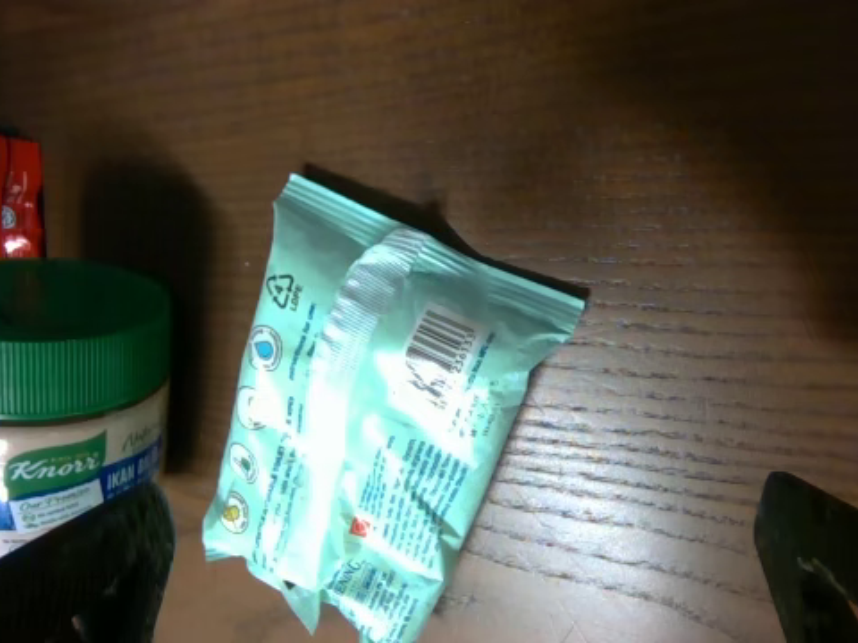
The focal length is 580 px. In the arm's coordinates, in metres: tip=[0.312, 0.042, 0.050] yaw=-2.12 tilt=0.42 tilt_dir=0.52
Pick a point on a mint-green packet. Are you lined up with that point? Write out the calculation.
Mint-green packet: at (401, 338)
Where the gripper would land: (543, 400)
Gap right in the picture ≈ -0.031 m
Gap up in the picture ≈ 0.018 m
Picture right, in the arm's axes = (cos(yaw), sin(yaw)) = (cos(-2.12), sin(-2.12)) = (-0.522, -0.853)
Picture up, in the arm's axes = (-sin(yaw), cos(yaw)) = (0.853, -0.522)
Move = gap right * picture right + gap up * picture up = -0.031 * (-0.522, -0.853) + 0.018 * (0.853, -0.522) = (0.032, 0.017) m
Target = tip + move = (0.312, 0.042) + (0.032, 0.017) = (0.344, 0.059) m
Distance to move = sqrt(0.032^2 + 0.017^2) = 0.036 m
Lined up (within 0.02 m)? 0.036 >= 0.02, so no
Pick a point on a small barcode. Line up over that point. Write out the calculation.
Small barcode: at (442, 342)
Where the gripper would land: (543, 400)
Gap right in the picture ≈ -0.021 m
Gap up in the picture ≈ 0.019 m
Picture right, in the arm's axes = (cos(yaw), sin(yaw)) = (cos(-2.12), sin(-2.12)) = (-0.522, -0.853)
Picture up, in the arm's axes = (-sin(yaw), cos(yaw)) = (0.853, -0.522)
Move = gap right * picture right + gap up * picture up = -0.021 * (-0.522, -0.853) + 0.019 * (0.853, -0.522) = (0.027, 0.008) m
Target = tip + move = (0.312, 0.042) + (0.027, 0.008) = (0.339, 0.050) m
Distance to move = sqrt(0.027^2 + 0.008^2) = 0.028 m
Lined up to begin with (within 0.02 m)? 0.028 >= 0.02, so no
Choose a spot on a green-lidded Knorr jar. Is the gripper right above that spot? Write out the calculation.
Green-lidded Knorr jar: at (33, 338)
Where the gripper would land: (543, 400)
Gap right in the picture ≈ -0.120 m
Gap up in the picture ≈ 0.017 m
Picture right, in the arm's axes = (cos(yaw), sin(yaw)) = (cos(-2.12), sin(-2.12)) = (-0.522, -0.853)
Picture up, in the arm's axes = (-sin(yaw), cos(yaw)) = (0.853, -0.522)
Move = gap right * picture right + gap up * picture up = -0.120 * (-0.522, -0.853) + 0.017 * (0.853, -0.522) = (0.077, 0.093) m
Target = tip + move = (0.312, 0.042) + (0.077, 0.093) = (0.389, 0.135) m
Distance to move = sqrt(0.077^2 + 0.093^2) = 0.121 m
Lined up (within 0.02 m)? 0.121 >= 0.02, so no
